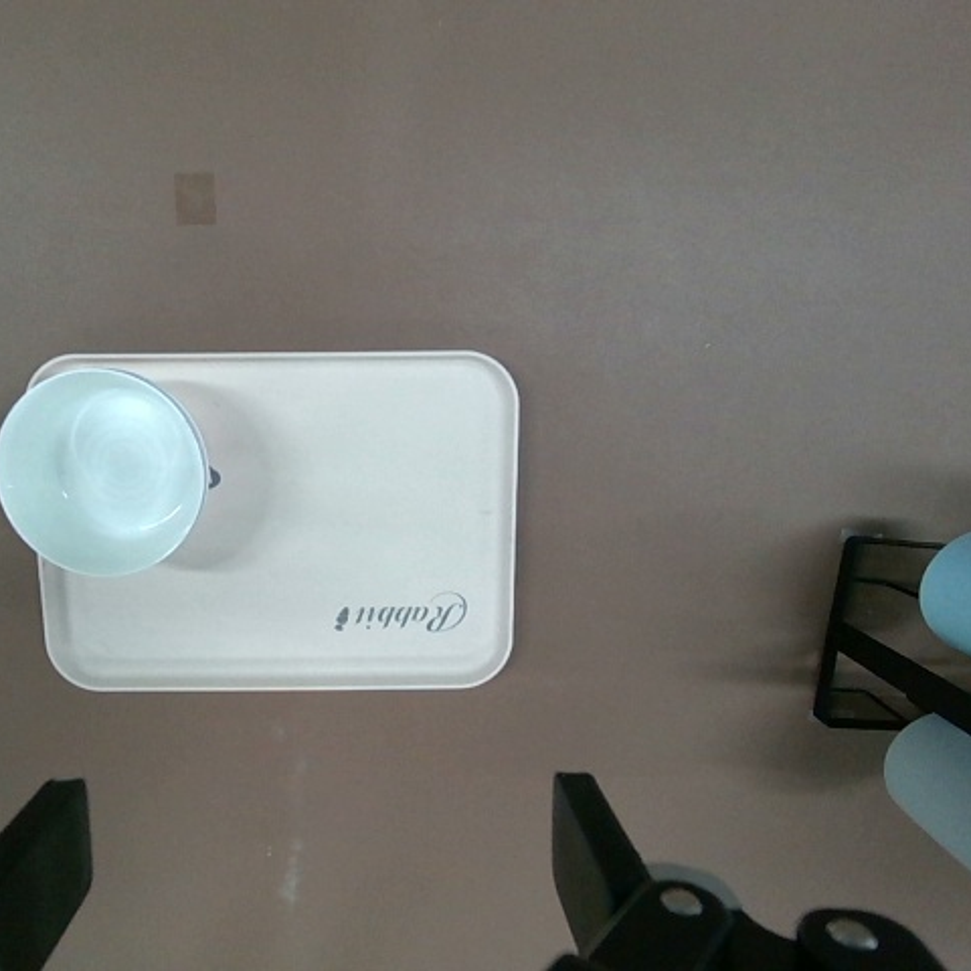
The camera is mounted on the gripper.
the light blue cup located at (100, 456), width 120 mm.
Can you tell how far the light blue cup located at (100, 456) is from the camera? 477 mm.
